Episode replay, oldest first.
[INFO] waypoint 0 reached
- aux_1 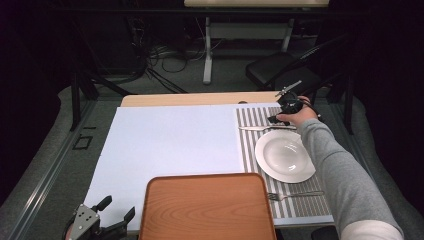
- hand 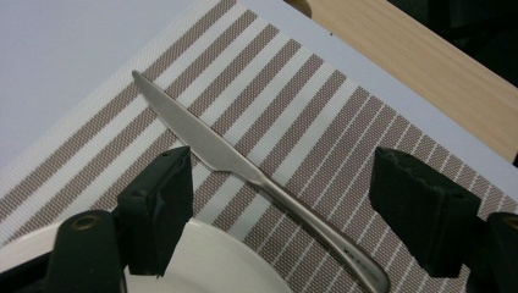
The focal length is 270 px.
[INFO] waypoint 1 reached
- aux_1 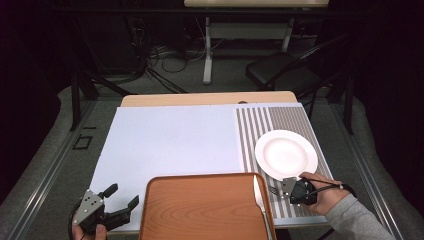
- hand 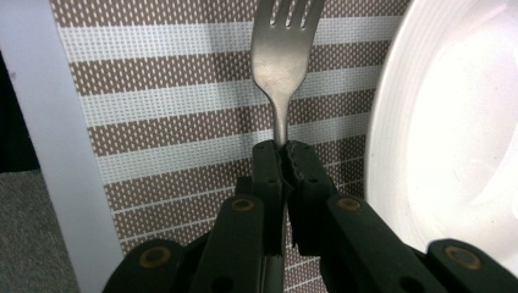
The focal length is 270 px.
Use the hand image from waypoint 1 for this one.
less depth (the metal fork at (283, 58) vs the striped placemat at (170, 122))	the metal fork
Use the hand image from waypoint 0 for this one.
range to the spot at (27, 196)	16.7 cm
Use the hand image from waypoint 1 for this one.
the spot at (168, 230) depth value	11.4 cm
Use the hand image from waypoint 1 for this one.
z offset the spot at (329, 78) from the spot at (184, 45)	2.3 cm
